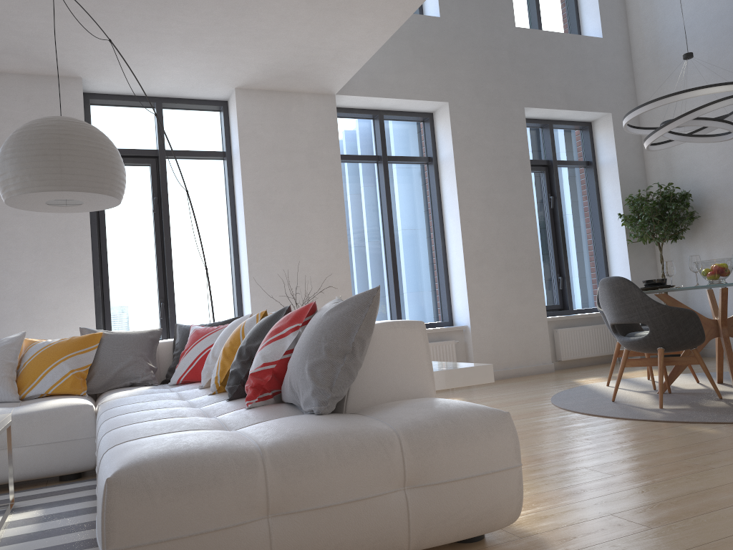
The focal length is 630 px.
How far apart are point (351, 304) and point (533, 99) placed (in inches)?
229

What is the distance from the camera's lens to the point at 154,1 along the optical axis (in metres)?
4.27

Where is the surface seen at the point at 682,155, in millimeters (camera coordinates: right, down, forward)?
(3671, -1384, 7373)

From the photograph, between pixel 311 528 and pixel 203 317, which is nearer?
pixel 311 528

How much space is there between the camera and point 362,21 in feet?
15.8

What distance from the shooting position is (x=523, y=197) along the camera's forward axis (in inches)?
279

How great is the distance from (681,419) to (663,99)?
2.19m

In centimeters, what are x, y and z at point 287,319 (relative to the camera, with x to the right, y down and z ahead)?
(-32, 18, 259)

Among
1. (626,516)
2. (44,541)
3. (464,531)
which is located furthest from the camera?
(44,541)

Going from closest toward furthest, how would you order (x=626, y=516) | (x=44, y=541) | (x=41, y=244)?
1. (x=626, y=516)
2. (x=44, y=541)
3. (x=41, y=244)

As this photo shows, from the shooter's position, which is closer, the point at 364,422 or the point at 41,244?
the point at 364,422

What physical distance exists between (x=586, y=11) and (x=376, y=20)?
14.5 feet

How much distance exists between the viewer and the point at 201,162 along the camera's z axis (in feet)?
20.3

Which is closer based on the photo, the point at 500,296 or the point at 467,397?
the point at 467,397

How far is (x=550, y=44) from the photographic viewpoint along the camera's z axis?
24.5 ft

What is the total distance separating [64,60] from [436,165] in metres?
3.81

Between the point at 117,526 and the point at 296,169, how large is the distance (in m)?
4.80

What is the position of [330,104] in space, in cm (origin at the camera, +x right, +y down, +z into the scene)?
(-36, -168, 628)

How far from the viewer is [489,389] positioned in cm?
592

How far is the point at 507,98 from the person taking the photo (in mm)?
7146

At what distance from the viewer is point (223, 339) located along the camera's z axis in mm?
3643

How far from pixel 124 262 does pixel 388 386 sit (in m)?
4.13

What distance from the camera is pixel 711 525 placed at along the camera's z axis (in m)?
2.00
